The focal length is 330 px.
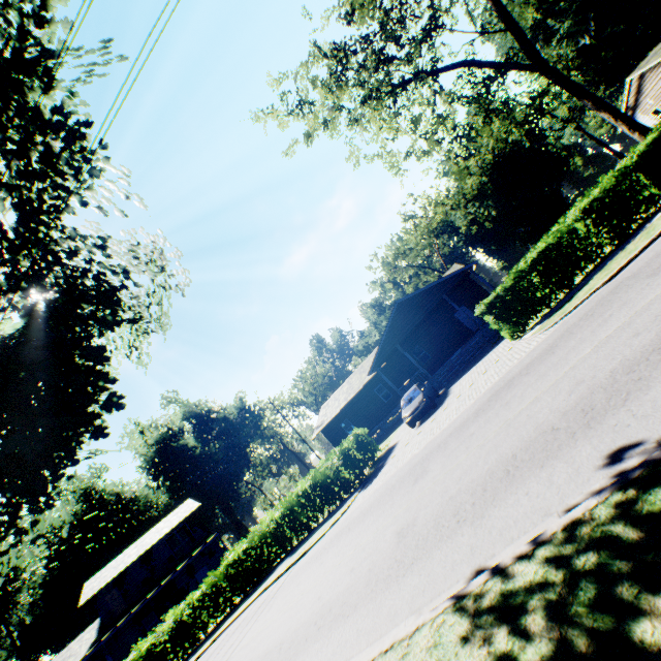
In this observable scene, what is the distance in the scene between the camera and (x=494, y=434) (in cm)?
776

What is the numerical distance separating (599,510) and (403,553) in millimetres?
4336

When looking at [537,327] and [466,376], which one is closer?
[537,327]

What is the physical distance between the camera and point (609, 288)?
9719 millimetres

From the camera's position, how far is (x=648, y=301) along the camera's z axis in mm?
6781

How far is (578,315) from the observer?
1006cm

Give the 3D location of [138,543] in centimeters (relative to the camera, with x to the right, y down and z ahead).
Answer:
(-2014, 2242, 3475)

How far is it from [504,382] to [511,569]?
316 inches

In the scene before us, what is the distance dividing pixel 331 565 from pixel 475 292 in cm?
2384

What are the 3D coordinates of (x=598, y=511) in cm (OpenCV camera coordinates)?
(269, 182, 332)

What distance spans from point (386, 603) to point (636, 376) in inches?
210

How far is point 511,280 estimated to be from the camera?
14.8 m

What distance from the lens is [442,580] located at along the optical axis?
4.75 metres

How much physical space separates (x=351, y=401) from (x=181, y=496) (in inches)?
2300

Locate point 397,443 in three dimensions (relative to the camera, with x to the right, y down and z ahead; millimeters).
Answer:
(3946, 6699, 19578)

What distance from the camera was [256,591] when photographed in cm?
1670

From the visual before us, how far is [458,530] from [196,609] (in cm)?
2024

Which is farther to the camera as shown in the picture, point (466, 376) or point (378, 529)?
point (466, 376)

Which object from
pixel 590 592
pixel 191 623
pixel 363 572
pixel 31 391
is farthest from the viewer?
pixel 191 623

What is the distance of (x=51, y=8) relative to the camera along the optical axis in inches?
272

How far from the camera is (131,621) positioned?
29156 mm

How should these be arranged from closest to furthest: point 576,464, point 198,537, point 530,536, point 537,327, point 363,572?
point 530,536 → point 576,464 → point 363,572 → point 537,327 → point 198,537

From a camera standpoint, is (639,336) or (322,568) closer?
(639,336)
